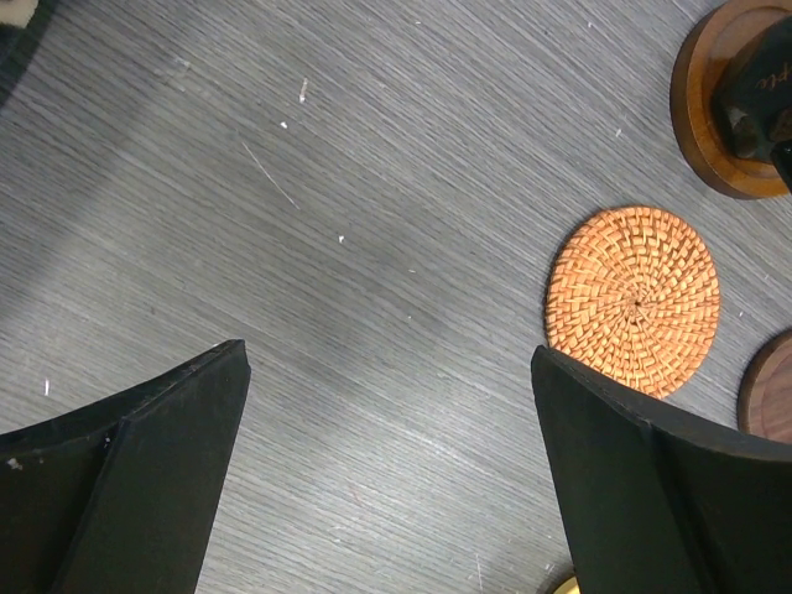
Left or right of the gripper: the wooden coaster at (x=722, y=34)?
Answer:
right
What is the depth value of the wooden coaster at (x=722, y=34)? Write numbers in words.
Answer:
two hundred fifty millimetres
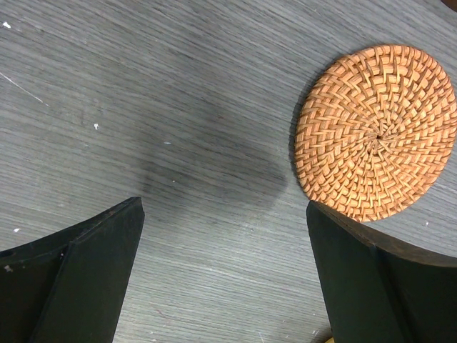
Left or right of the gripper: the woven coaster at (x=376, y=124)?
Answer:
right
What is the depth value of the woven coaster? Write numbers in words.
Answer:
one hundred sixty-two millimetres
